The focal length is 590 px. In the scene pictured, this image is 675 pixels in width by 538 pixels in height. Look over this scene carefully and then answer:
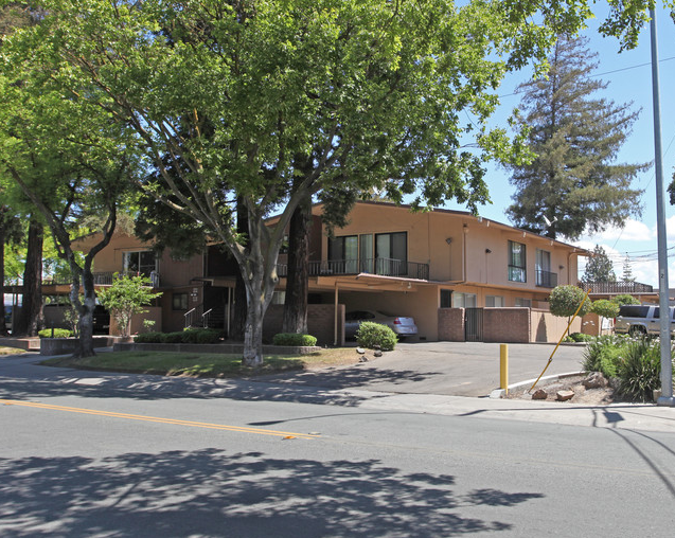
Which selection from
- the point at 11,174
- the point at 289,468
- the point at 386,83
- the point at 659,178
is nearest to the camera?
the point at 289,468

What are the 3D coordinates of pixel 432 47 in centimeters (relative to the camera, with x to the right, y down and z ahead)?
(232, -540, 1440)

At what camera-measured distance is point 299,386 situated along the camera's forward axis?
50.6 ft

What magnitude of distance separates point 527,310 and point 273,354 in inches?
462

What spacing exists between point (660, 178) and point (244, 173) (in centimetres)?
915

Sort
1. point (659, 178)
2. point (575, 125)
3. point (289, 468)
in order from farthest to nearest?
point (575, 125) > point (659, 178) > point (289, 468)

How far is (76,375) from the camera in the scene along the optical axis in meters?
18.0

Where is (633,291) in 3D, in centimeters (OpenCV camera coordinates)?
(2262, 174, 4532)

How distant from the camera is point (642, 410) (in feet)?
36.5

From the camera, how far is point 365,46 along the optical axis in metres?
13.7

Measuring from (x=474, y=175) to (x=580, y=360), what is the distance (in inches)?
264

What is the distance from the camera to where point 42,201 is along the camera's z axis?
20.4 metres

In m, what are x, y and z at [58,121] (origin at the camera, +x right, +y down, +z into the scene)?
(-7.54, -4.00, 16.05)

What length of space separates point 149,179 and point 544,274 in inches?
953

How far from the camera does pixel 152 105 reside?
14.4 metres

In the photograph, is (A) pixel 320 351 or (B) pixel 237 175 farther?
(A) pixel 320 351

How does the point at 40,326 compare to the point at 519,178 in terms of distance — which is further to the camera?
the point at 519,178

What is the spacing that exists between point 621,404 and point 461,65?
869 cm

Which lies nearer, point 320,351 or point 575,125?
point 320,351

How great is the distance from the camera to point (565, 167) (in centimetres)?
4568

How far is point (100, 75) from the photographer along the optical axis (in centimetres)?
1503

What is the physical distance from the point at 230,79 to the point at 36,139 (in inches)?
302

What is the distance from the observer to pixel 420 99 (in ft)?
47.6
